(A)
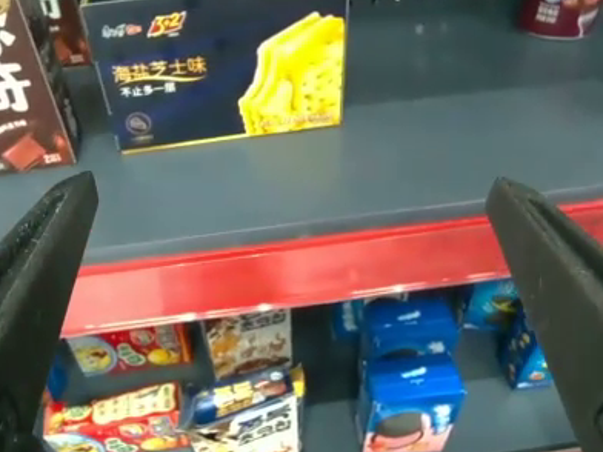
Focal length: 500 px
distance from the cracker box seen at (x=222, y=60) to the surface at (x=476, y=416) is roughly 54 centimetres
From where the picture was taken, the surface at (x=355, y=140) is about 36 centimetres away.
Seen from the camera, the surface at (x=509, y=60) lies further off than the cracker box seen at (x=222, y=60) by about 13 centimetres.
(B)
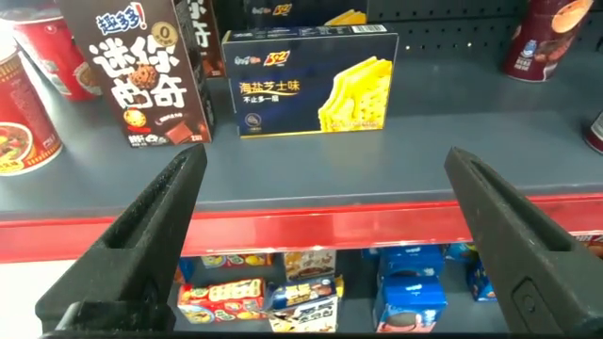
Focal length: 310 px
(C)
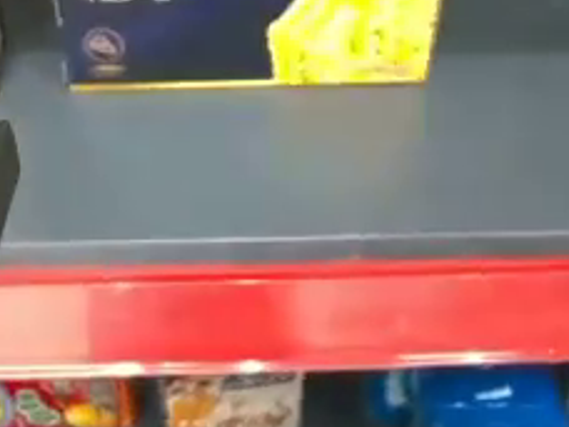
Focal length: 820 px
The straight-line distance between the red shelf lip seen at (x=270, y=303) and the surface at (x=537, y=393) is 36 centimetres.
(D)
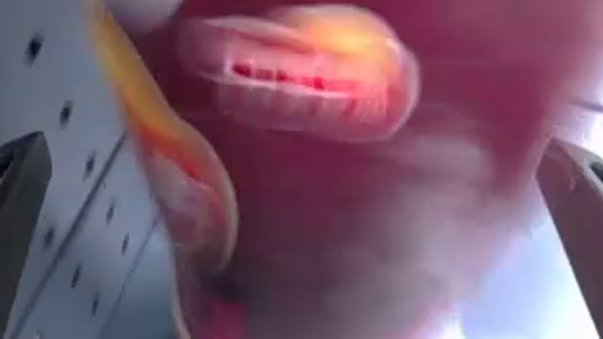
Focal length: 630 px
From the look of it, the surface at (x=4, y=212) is 10 centimetres from the camera.
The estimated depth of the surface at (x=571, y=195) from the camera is 11 centimetres.
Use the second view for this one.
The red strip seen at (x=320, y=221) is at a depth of 27 centimetres.
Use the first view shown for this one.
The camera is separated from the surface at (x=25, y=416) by 8 centimetres.
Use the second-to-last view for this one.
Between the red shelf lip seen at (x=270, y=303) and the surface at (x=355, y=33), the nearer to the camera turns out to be the red shelf lip seen at (x=270, y=303).
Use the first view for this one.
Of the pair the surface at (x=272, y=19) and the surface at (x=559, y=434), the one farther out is the surface at (x=559, y=434).
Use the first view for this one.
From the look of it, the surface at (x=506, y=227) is 12 centimetres from the camera.
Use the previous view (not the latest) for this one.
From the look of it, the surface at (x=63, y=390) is 63 centimetres from the camera.
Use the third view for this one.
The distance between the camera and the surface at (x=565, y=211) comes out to 32 centimetres.
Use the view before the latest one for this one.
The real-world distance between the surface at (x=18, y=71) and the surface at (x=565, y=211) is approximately 23 centimetres.
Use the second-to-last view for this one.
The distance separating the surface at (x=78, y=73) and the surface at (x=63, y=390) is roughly 36 centimetres.
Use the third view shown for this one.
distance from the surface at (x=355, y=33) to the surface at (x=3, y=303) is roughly 18 centimetres
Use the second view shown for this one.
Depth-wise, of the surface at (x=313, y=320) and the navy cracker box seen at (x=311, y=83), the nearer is the navy cracker box seen at (x=311, y=83).
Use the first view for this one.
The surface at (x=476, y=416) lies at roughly 64 centimetres from the camera.
